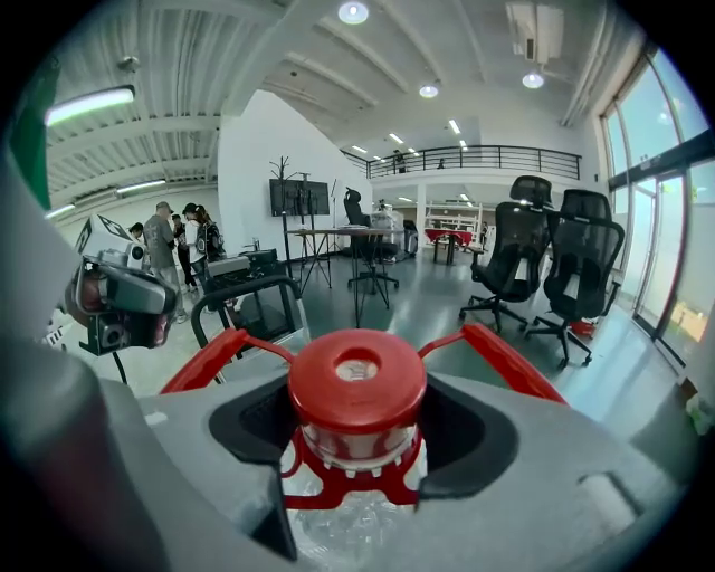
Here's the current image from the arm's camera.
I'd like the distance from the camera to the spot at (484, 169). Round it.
377 centimeters
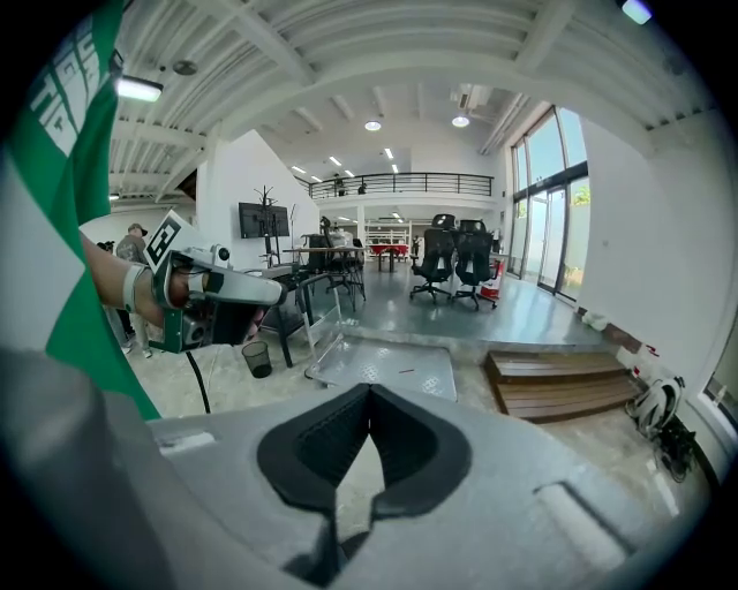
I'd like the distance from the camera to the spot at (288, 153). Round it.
561 centimeters
